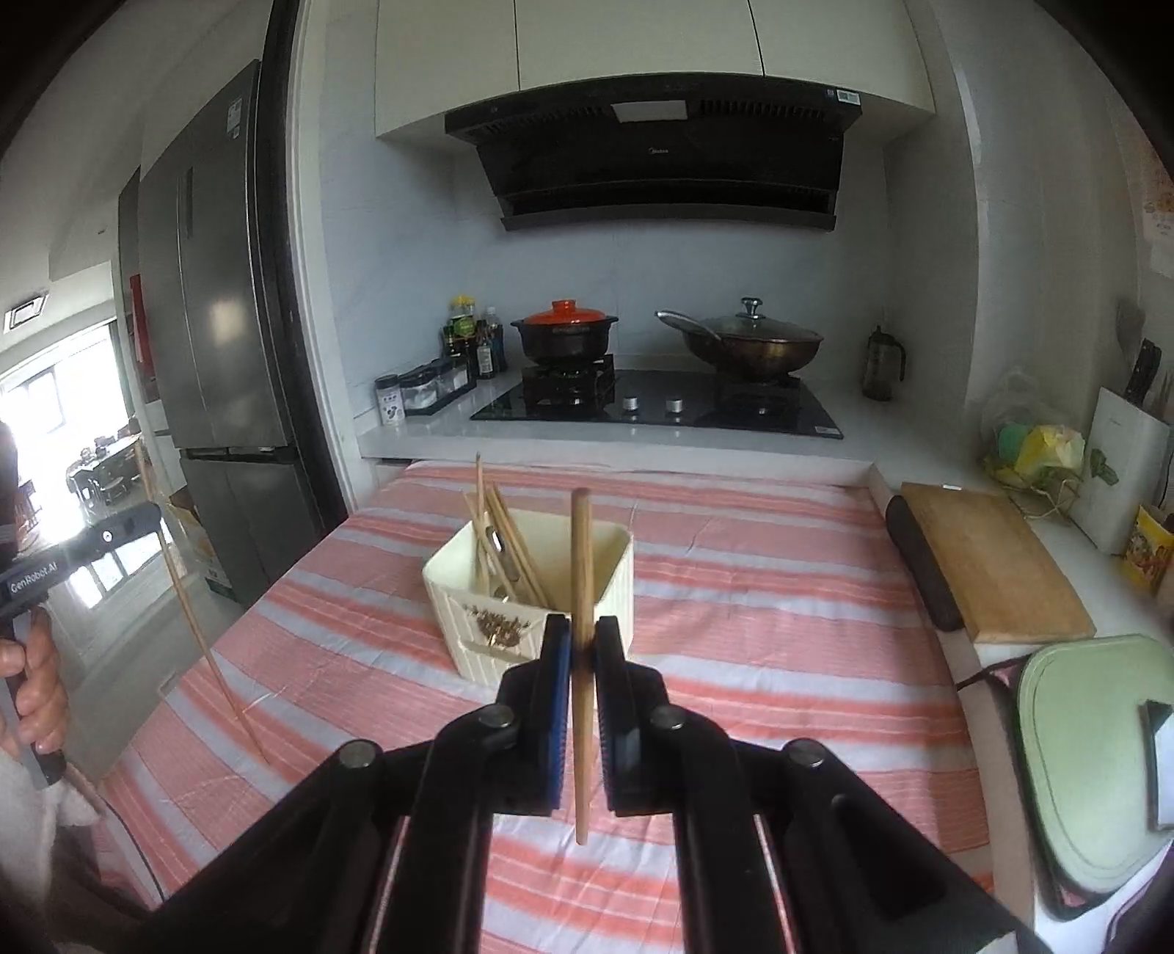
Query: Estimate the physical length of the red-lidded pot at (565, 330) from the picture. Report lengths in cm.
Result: roughly 22.4cm
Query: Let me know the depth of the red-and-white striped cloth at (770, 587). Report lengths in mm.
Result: roughly 487mm
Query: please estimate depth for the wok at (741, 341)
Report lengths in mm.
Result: roughly 780mm
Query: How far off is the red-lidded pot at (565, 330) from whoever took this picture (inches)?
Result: roughly 36.4in
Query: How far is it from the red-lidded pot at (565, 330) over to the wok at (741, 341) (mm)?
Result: roughly 375mm
